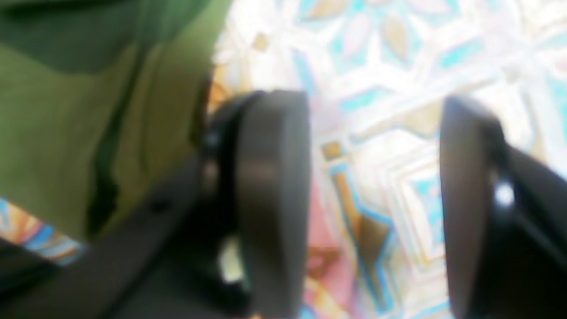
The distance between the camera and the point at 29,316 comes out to 69 mm.
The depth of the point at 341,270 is 207 mm.
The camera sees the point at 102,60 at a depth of 224 mm.
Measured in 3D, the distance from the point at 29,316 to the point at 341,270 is 150 mm.
